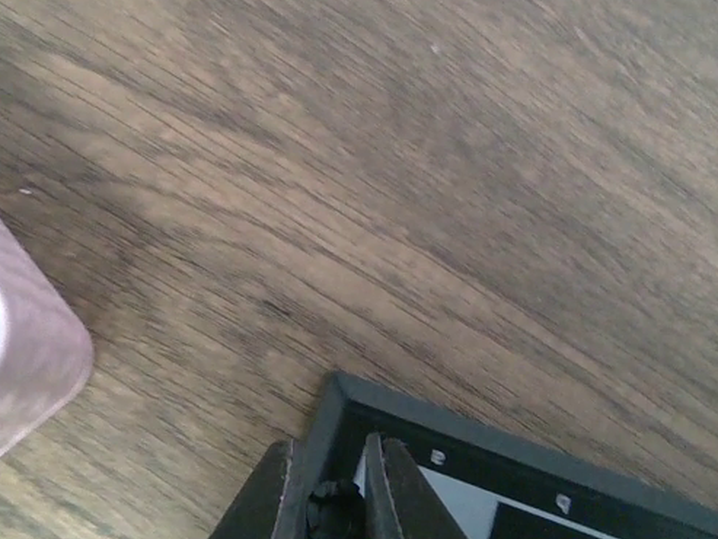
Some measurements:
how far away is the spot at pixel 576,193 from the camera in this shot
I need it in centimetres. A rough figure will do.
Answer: 18
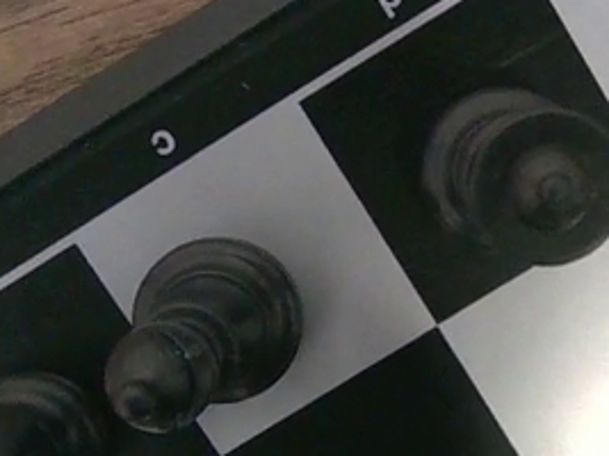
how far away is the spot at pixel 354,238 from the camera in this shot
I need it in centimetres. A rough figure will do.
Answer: 11
